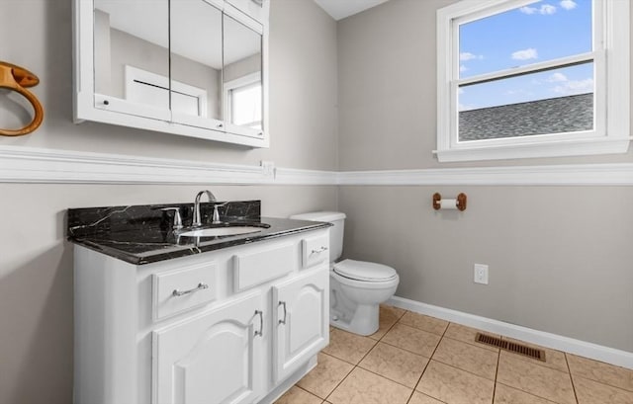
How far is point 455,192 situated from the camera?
2.08 meters

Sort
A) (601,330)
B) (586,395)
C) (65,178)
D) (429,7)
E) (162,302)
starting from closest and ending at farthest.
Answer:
(162,302), (65,178), (586,395), (601,330), (429,7)

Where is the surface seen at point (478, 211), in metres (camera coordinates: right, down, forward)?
(1.11, 0.07, 2.01)

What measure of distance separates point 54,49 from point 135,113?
0.32m

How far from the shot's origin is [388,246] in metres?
2.39

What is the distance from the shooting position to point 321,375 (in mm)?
1535

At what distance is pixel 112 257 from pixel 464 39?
248cm

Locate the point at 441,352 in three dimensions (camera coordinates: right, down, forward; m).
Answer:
(0.75, 0.90, 1.75)

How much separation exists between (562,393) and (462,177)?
1280mm

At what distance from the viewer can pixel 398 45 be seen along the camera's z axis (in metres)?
2.30

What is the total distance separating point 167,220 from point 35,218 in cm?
46

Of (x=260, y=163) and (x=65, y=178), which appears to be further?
(x=260, y=163)

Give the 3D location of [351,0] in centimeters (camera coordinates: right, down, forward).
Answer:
(28, -161, 234)

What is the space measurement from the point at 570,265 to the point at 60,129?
2634 millimetres

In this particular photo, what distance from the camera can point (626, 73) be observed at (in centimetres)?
157

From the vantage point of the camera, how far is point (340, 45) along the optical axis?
262 centimetres

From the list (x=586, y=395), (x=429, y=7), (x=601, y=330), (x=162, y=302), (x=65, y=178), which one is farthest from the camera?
(x=429, y=7)

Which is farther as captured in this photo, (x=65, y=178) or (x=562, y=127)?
(x=562, y=127)

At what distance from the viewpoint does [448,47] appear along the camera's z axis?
2094 millimetres

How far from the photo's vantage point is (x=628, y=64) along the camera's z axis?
1.57 m

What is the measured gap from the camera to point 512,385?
1455 mm

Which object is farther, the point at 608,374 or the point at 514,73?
the point at 514,73

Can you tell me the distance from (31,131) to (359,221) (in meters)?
2.09
